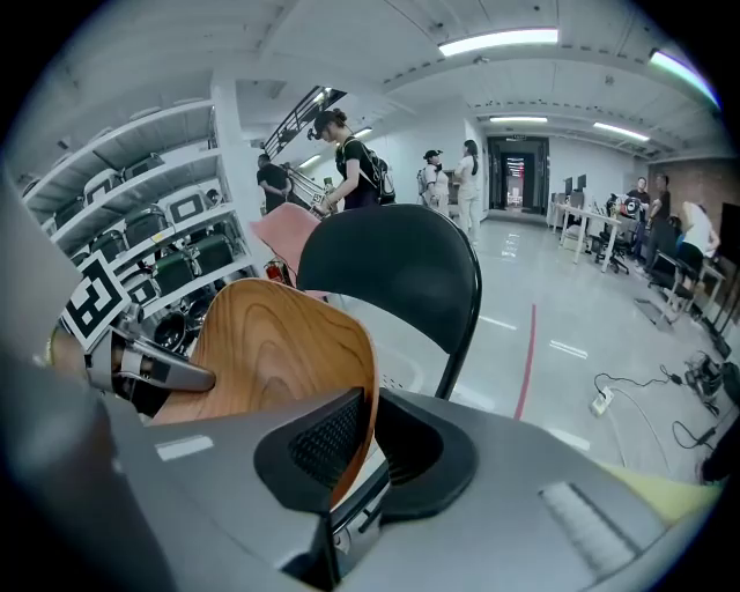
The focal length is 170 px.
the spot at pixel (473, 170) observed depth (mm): 1874
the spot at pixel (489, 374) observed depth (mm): 761
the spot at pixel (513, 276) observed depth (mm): 1510
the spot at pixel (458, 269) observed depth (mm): 206
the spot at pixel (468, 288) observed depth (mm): 198
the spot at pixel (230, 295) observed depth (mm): 155
